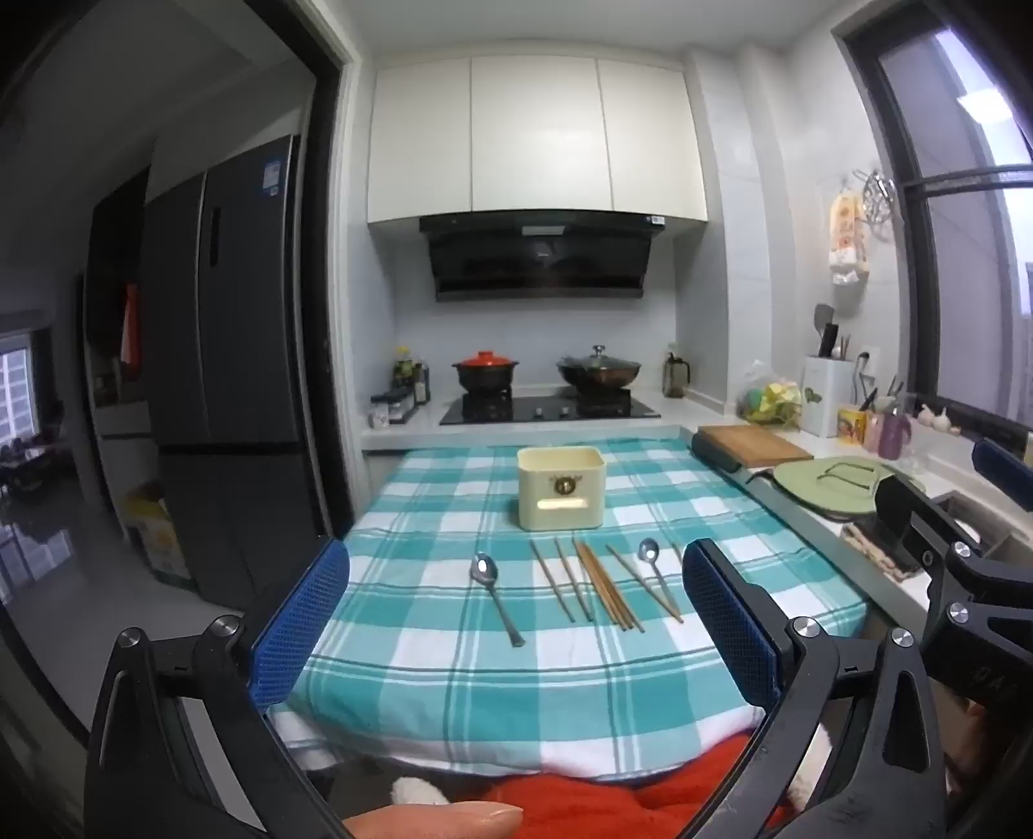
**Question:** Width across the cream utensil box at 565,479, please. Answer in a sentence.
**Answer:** That'd be about 15.4 cm.

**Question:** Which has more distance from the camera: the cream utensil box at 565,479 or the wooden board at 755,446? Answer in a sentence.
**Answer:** The wooden board is the more distant one.

